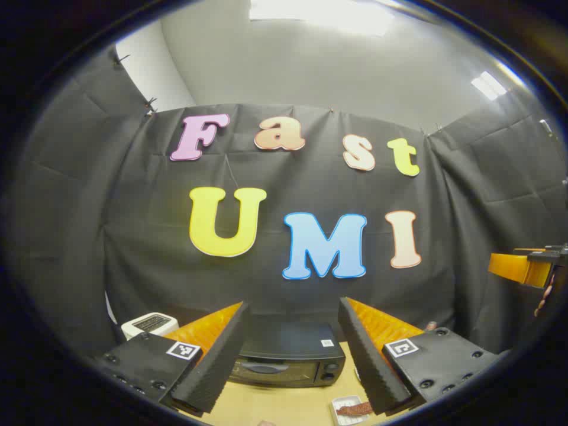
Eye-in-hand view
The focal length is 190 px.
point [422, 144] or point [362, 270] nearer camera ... point [362, 270]
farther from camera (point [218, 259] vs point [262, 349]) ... point [218, 259]
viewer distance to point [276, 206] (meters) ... 0.81
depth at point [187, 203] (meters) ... 0.79
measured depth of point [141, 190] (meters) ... 0.77
